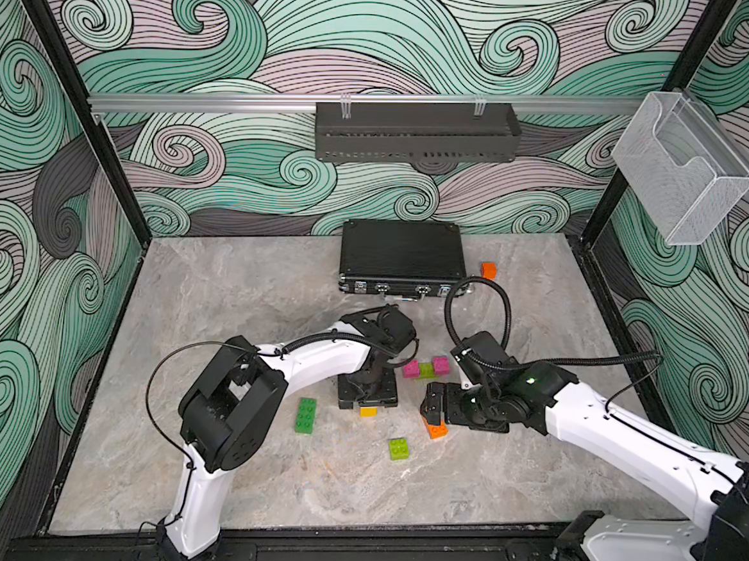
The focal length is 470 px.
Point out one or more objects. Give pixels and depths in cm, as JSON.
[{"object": "lime green small lego brick", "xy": [398, 448], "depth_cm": 86.3}, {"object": "dark green long lego brick", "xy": [307, 412], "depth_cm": 91.0}]
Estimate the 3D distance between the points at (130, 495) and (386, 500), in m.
0.45
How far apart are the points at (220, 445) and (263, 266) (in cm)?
72.1
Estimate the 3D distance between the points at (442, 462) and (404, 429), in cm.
9.0
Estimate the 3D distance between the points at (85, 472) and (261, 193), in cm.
71.5
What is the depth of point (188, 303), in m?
1.10
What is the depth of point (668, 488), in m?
0.46
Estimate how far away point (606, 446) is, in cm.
51.0
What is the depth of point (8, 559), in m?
0.76
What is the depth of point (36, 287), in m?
0.85
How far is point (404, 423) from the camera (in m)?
0.91
